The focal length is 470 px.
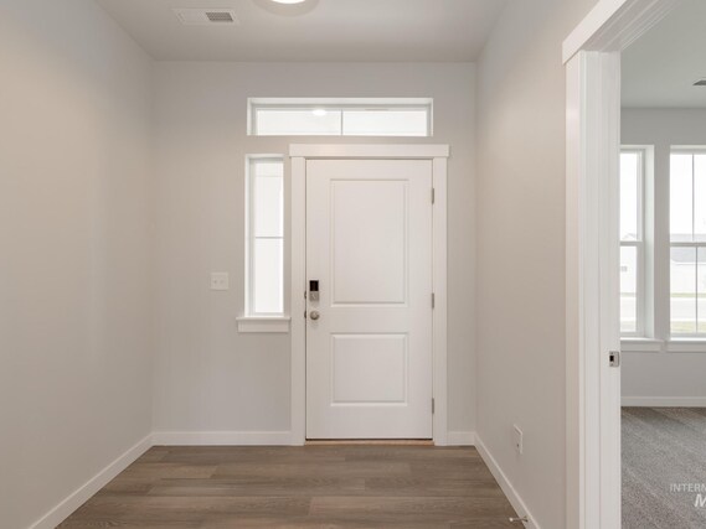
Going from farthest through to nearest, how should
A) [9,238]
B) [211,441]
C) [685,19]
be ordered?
[211,441] > [685,19] > [9,238]

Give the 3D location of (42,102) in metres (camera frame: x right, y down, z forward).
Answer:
(-1.47, -0.77, 2.28)

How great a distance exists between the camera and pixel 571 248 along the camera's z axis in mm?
1789

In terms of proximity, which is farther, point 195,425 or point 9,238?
point 195,425

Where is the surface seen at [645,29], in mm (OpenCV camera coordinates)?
(957, -770, 1517)

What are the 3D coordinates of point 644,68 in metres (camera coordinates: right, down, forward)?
(2.14, -1.44, 3.40)

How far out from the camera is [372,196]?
3398 millimetres

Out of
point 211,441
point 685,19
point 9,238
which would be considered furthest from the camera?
point 211,441

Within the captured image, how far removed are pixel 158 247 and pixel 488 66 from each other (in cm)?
257

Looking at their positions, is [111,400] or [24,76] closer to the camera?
[24,76]

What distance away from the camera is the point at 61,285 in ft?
7.89

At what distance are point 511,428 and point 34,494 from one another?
7.76 feet

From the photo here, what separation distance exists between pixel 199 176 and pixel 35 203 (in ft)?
4.20

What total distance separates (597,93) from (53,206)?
248 centimetres

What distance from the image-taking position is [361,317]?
134 inches

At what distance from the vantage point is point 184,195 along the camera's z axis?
3.40 metres

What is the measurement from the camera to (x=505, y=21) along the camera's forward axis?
266cm

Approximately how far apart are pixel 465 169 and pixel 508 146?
0.74 meters

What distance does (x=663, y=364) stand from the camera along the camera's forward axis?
13.9 ft

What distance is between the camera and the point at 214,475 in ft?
9.49

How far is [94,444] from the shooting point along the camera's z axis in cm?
270

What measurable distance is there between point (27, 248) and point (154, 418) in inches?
66.6

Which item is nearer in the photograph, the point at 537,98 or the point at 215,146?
the point at 537,98
